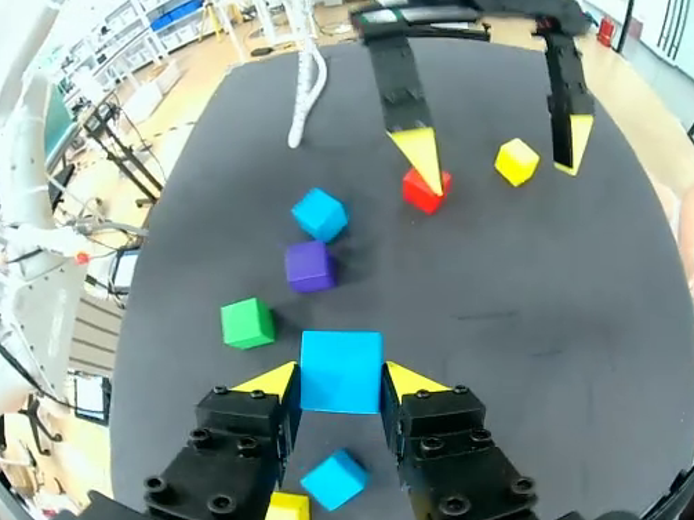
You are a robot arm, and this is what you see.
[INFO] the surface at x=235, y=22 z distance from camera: 2.927 meters
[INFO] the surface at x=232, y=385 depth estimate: 0.211 meters
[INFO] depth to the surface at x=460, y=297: 0.216 meters
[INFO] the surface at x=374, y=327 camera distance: 0.217 meters
